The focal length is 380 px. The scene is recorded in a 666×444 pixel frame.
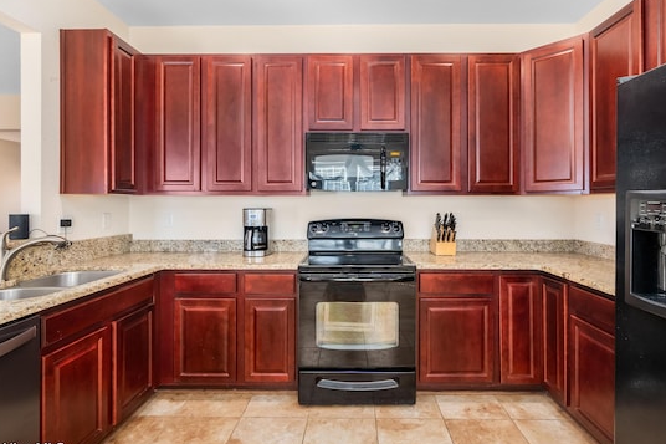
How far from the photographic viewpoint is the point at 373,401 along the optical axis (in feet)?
7.93

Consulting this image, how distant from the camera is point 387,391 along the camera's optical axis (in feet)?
7.88

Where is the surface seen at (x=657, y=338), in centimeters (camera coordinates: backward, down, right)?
(-119, 38, 106)

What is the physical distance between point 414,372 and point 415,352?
120 mm

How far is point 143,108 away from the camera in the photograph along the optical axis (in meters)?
2.76

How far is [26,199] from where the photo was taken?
233 cm

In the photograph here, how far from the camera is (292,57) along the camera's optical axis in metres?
2.72

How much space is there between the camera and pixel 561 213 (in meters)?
2.99

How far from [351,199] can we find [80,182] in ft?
6.06

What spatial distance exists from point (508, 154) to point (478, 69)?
657mm

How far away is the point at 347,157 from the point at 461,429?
1.83 metres

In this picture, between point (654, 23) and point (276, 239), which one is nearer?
point (654, 23)

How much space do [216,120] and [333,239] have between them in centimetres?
122

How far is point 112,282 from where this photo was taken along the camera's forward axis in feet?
6.71

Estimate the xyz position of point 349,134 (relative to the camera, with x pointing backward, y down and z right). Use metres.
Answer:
(-2.67, -0.62, 0.12)

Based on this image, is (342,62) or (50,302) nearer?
(50,302)

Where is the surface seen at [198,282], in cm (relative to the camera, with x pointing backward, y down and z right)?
(-254, 40, -88)

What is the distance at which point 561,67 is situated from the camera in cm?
238

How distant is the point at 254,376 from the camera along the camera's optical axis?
8.34 feet

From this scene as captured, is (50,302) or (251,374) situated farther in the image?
(251,374)

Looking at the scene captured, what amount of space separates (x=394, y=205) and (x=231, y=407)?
1.83 m

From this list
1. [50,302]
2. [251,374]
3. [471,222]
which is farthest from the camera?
[471,222]

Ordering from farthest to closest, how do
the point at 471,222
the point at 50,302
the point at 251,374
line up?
the point at 471,222 → the point at 251,374 → the point at 50,302
